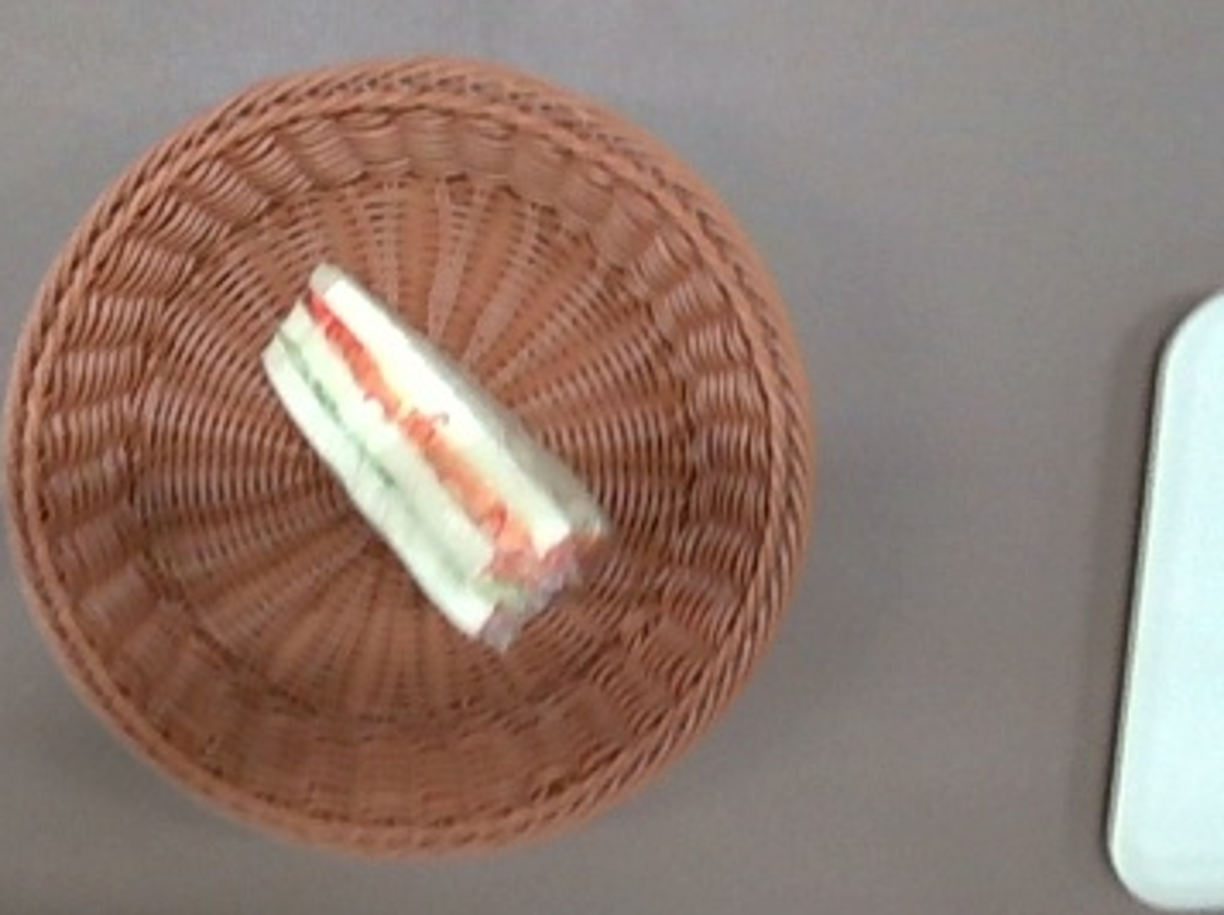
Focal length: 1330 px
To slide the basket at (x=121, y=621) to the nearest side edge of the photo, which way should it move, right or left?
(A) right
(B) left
(B)
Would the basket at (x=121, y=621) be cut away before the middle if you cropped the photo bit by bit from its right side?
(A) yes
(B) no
(B)
